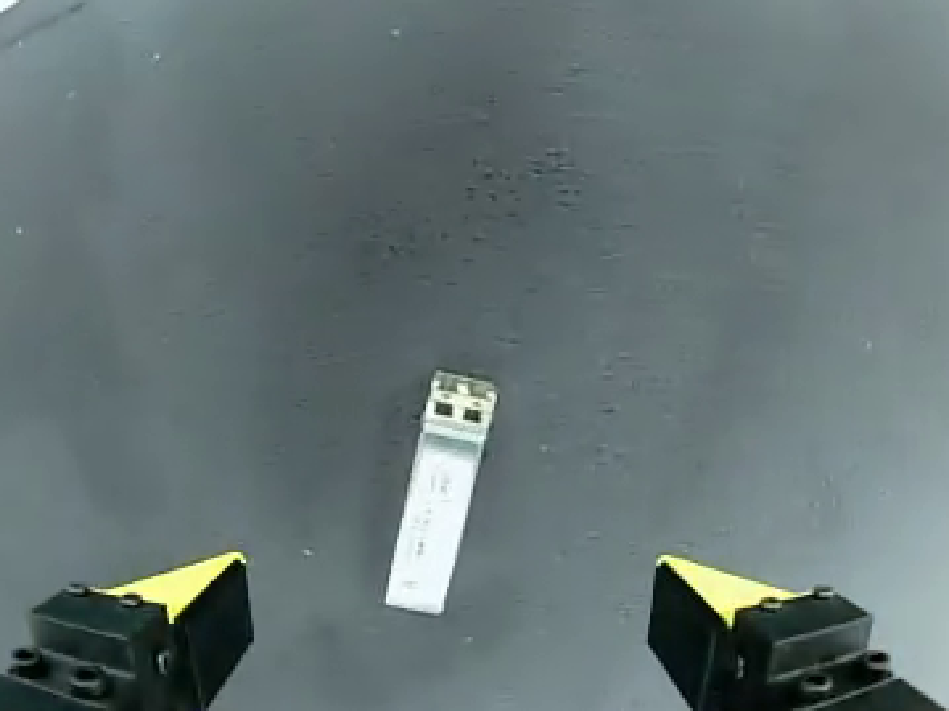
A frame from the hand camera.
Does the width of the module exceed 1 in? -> No.
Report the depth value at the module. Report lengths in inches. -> 4.6
